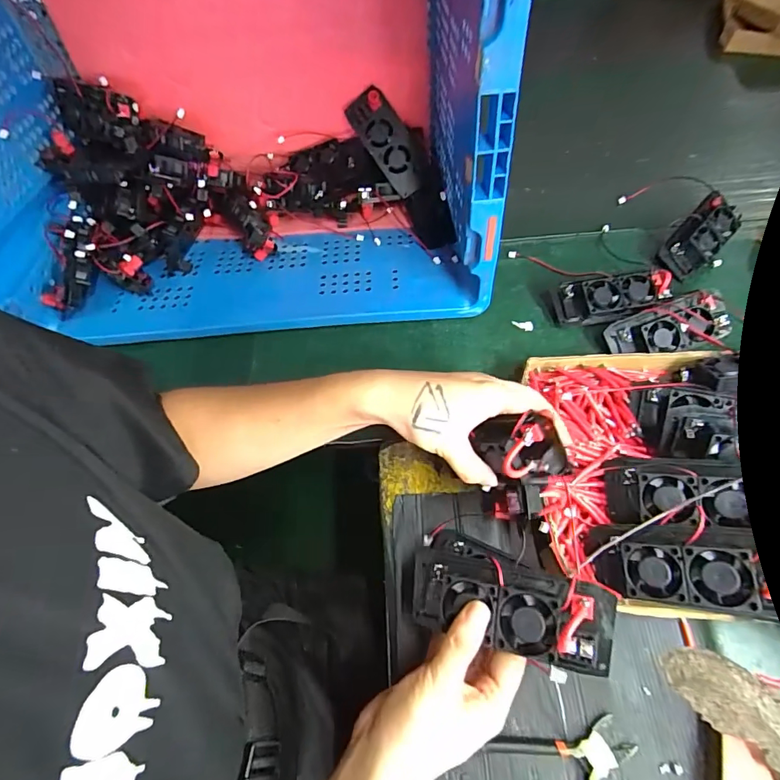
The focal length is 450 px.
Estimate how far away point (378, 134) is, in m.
0.604
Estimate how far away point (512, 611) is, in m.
0.310
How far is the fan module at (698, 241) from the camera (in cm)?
57.0
